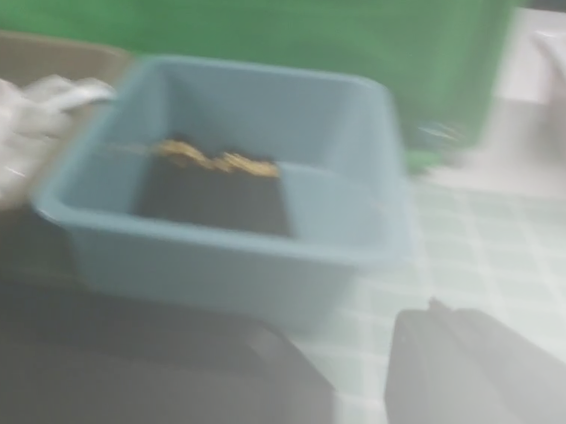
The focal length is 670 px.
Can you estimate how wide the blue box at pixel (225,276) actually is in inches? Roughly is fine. around 9 inches
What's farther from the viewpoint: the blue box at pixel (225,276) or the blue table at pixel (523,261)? the blue table
